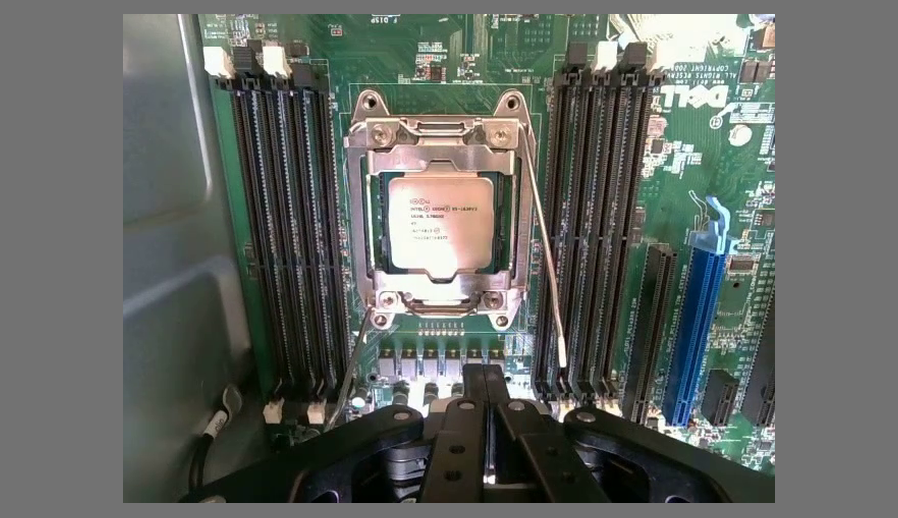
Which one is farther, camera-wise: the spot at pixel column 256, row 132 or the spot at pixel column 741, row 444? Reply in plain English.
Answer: The farther one is the spot at pixel column 741, row 444.
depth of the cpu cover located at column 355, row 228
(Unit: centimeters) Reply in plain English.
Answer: I'd estimate 17.0 centimeters.
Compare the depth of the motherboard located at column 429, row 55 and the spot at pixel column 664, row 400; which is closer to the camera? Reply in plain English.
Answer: The motherboard located at column 429, row 55 is closer.
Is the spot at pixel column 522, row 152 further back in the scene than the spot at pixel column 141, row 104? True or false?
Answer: True.
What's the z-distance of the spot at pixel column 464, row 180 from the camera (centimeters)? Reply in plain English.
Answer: I'd say 15.8 centimeters.
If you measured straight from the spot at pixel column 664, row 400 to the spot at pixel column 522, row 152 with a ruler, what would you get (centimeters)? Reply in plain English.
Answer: The distance is about 14.2 centimeters.
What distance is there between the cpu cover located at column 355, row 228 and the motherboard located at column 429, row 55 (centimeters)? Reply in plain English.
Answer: About 7.4 centimeters apart.
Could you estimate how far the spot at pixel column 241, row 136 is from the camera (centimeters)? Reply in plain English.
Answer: I'd say 15.6 centimeters.
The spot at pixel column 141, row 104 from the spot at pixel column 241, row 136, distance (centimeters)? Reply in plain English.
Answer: It comes to 3.4 centimeters.
